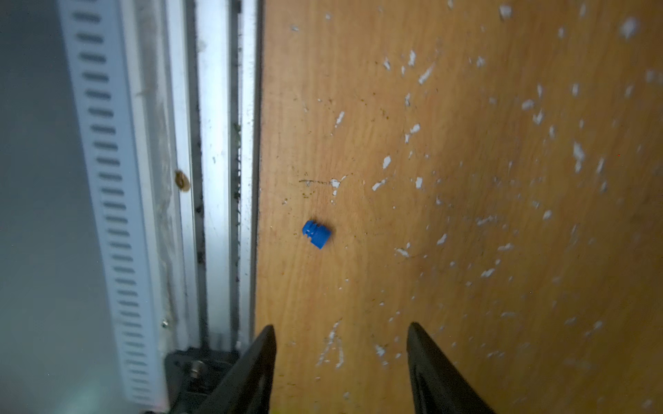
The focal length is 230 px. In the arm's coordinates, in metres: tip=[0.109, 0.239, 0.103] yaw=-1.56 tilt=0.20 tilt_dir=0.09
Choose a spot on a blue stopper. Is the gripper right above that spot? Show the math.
Blue stopper: pixel (314, 230)
Spot straight below the gripper: (339, 236)
Offset right in the picture ~ -0.021 m
Offset up in the picture ~ 0.005 m
Picture right, in the arm's axes = (cos(yaw), sin(yaw)) = (cos(-1.56), sin(-1.56)) = (0.011, -1.000)
Picture up, in the arm's axes = (-sin(yaw), cos(yaw)) = (1.000, 0.011)
Move = offset right * picture right + offset up * picture up = -0.021 * (0.011, -1.000) + 0.005 * (1.000, 0.011) = (0.005, 0.021) m
Target = tip + move = (0.109, 0.239) + (0.005, 0.021) = (0.114, 0.260) m
Length of the move = sqrt(0.005**2 + 0.021**2) = 0.022 m
Lined up (within 0.02 m)? 0.022 >= 0.02, so no
